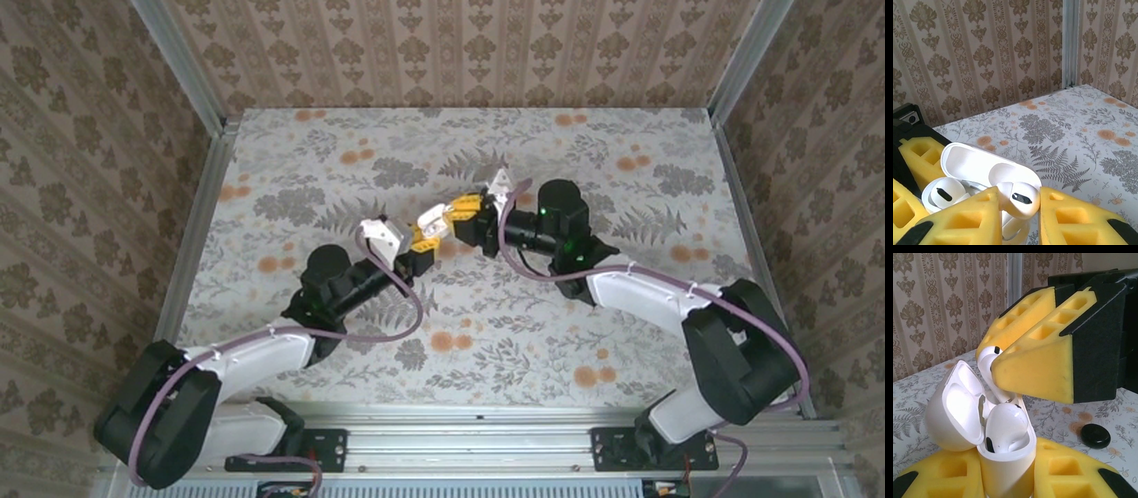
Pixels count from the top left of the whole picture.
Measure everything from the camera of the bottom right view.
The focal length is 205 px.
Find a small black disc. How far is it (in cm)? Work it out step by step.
Location: (1096, 436)
Endpoints: (1080, 436), (1110, 436)
Apparent span = 1110 - 1080 = 30 px
Physical span ≈ 4.9 cm
Depth = focal length * physical span / apparent span = 205 * 4.9 / 30 = 33.5 cm
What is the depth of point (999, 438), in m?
0.068
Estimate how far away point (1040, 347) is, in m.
0.086
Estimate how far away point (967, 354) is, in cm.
69.9
